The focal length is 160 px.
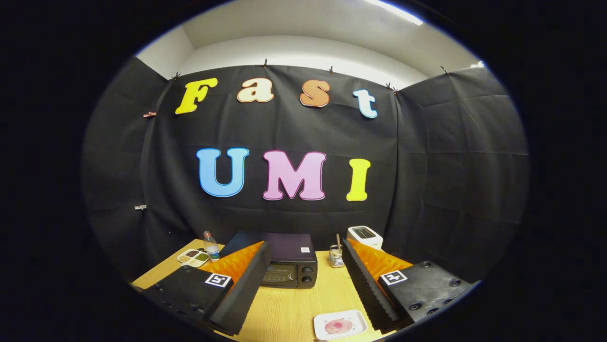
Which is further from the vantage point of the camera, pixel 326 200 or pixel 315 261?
pixel 326 200

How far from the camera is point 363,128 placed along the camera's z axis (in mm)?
990

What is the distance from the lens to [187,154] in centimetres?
74.5

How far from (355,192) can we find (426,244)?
0.734 metres

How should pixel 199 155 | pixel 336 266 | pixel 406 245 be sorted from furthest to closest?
1. pixel 406 245
2. pixel 199 155
3. pixel 336 266

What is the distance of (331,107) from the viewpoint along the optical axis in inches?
36.97

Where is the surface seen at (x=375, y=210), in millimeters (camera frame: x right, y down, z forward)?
(485, 270, 1018)

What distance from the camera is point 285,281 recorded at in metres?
0.429

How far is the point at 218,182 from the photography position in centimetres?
80.4

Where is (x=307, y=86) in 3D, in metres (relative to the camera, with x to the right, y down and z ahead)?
(-0.006, -0.712, 0.894)

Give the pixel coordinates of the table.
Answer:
[289, 309]

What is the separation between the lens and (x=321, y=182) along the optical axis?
927 millimetres

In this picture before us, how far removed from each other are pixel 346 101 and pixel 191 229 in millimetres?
1472

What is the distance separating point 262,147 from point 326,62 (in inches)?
38.85

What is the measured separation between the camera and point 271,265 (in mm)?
410

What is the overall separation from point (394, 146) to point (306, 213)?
34.25 inches

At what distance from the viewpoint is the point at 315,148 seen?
91.5 cm

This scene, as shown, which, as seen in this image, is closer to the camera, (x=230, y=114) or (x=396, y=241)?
(x=230, y=114)
